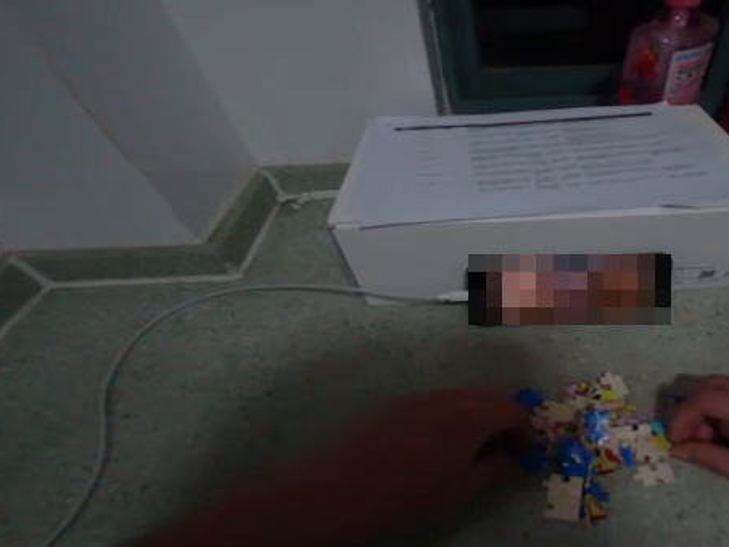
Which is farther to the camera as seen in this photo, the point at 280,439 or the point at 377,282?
the point at 377,282

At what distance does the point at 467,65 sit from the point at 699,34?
0.27 meters

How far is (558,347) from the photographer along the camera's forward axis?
378 millimetres

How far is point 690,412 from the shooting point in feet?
0.90

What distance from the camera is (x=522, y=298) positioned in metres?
0.39

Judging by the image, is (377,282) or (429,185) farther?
(377,282)

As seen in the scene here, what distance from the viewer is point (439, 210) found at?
36.9cm

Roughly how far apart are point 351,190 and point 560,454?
0.29 m

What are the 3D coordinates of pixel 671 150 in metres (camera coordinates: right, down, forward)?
(0.262, -0.142, 0.373)

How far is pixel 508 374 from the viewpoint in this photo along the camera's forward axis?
373mm

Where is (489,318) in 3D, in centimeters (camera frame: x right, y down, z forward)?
(10.1, 4.9, 39.5)

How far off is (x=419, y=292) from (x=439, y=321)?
0.04 metres

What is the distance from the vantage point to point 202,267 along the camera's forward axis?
540 mm

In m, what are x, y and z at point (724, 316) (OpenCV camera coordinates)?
(0.299, 0.052, 0.357)

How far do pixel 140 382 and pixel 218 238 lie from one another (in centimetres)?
17.9

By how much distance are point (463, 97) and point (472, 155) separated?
9.79 inches

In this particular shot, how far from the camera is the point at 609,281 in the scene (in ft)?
1.20

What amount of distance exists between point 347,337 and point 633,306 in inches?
9.53

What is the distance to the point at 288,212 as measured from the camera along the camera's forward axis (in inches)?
24.96

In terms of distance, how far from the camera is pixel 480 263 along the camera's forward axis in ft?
1.28
